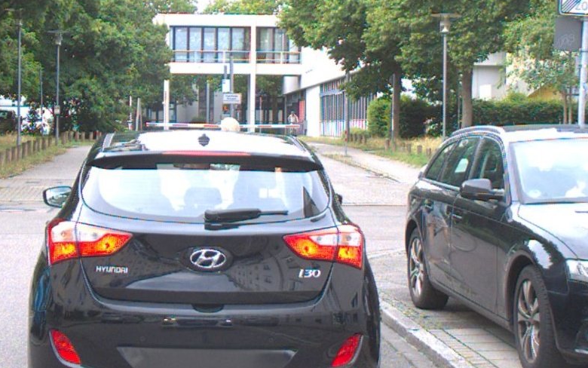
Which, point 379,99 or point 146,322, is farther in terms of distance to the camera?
point 379,99

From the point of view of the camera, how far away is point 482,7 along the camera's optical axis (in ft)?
143

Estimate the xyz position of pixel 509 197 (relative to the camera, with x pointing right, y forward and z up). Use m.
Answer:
(1.42, 8.25, -0.08)

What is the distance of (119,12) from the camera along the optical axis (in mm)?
58758

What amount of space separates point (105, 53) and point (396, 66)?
48.0 feet

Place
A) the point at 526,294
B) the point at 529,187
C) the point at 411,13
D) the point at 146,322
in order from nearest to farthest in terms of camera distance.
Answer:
1. the point at 146,322
2. the point at 526,294
3. the point at 529,187
4. the point at 411,13

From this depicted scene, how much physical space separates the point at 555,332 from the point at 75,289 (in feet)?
9.86

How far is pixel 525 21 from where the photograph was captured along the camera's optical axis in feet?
116

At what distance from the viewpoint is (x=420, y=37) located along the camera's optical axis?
44.0 meters

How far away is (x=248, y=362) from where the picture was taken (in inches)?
222

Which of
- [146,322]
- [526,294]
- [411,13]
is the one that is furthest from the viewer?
[411,13]

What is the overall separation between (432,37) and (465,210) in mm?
36086

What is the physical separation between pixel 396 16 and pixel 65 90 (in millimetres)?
18705

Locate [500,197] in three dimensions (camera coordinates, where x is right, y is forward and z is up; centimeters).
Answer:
(137, 830, -8)

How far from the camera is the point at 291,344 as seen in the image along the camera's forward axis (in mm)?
5673

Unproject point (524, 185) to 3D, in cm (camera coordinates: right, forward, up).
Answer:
(152, 828, 0)

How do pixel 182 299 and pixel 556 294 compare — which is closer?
pixel 182 299

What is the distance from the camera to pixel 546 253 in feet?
23.8

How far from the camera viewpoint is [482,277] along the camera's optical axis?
839cm

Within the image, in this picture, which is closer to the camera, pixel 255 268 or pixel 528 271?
pixel 255 268

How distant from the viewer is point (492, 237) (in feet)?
27.3

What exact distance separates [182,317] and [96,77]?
54.0 m

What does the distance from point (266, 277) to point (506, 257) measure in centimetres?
254
